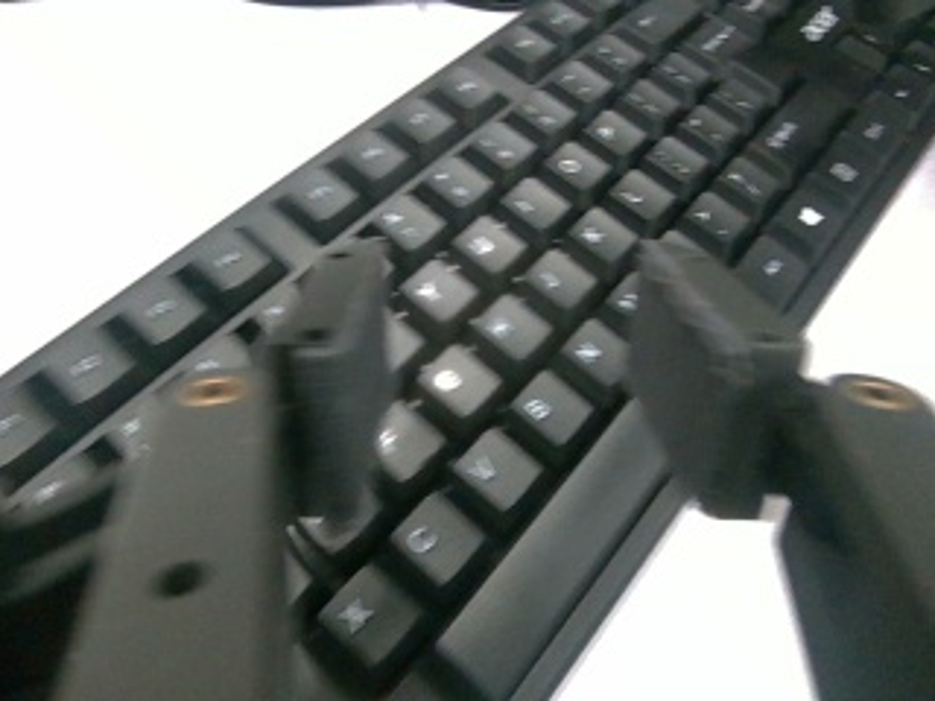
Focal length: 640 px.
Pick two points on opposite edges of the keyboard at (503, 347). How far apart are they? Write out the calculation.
Physical size ≈ 12.7 cm
Opposite edges: (355, 132), (644, 550)
Size in pixels = √((644 - 355)² + (550 - 132)²) = 508 px
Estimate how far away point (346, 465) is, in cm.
8.5
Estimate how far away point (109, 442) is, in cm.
12.7
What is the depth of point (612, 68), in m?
0.193
